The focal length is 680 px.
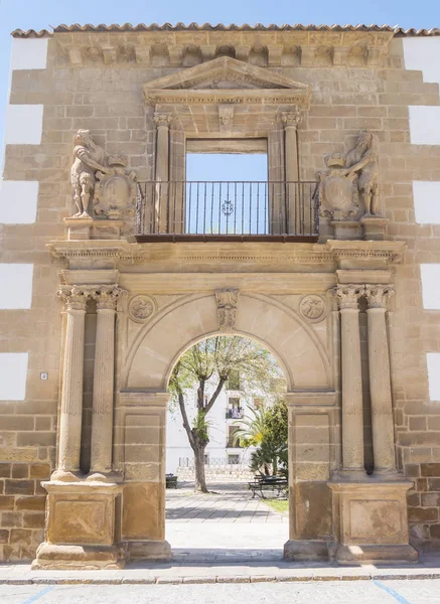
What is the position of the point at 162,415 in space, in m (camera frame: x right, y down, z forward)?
(-0.71, 1.39, 8.43)

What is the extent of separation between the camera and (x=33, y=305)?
28.9 feet

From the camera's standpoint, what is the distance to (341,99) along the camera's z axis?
375 inches

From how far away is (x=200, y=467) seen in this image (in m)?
19.9

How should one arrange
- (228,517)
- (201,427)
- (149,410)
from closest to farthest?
(149,410)
(228,517)
(201,427)

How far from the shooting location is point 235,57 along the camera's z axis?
960cm

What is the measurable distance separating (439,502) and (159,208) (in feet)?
16.8

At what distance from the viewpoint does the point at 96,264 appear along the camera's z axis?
340 inches

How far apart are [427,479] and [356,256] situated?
2.87 metres

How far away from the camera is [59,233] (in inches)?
355

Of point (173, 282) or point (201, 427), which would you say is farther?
point (201, 427)

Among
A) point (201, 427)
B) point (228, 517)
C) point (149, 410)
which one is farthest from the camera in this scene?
point (201, 427)

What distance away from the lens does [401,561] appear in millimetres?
7652

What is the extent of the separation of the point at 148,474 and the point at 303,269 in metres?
3.21

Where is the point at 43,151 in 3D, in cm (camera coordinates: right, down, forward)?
(-240, -205, 931)

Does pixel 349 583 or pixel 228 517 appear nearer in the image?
pixel 349 583

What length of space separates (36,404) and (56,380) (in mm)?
384

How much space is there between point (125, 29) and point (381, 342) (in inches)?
214

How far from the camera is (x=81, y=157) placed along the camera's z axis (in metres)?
8.88

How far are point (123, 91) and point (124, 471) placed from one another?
16.9 feet

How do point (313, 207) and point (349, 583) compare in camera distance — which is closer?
point (349, 583)

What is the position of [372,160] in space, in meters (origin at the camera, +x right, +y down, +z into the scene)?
(1.99, -1.85, 8.97)

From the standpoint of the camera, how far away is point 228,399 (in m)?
38.2
